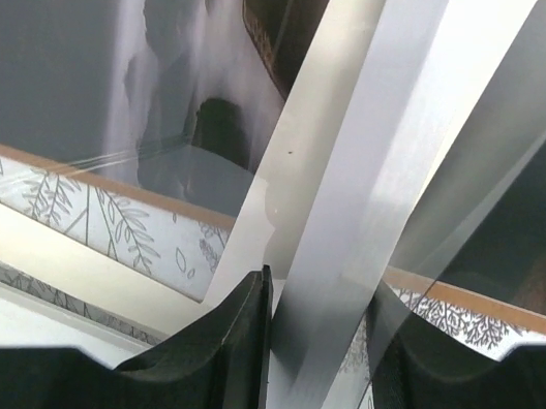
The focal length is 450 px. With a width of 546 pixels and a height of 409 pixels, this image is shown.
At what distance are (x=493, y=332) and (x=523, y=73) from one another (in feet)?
0.275

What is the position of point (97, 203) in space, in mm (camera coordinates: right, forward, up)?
(-62, 167, 0)

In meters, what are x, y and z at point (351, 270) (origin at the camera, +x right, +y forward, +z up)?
(0.021, 0.119, -0.018)

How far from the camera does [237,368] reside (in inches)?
3.48

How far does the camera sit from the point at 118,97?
0.497ft

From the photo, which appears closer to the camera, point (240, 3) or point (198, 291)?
point (240, 3)

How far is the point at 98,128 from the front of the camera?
15.7 centimetres

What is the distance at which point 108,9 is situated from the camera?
0.469 ft

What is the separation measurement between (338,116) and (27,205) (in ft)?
0.398

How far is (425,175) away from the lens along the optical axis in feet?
0.367

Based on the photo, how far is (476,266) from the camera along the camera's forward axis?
0.136m

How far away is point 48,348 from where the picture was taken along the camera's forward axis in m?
0.038

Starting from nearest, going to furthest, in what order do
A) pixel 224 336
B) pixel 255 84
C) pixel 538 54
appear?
1. pixel 224 336
2. pixel 538 54
3. pixel 255 84

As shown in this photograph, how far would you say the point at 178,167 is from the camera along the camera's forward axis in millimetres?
154

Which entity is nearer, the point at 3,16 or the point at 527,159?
the point at 527,159

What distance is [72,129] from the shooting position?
159 millimetres

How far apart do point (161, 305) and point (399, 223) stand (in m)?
0.100

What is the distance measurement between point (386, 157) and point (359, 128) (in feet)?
0.034

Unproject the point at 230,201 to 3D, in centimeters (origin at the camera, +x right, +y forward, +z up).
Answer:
(-1.4, 15.2, 0.1)

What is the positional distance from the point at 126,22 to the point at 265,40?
0.044 m

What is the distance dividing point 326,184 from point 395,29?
0.042 metres

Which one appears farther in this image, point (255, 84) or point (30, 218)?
point (30, 218)

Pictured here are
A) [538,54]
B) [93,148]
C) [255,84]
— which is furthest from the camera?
[93,148]
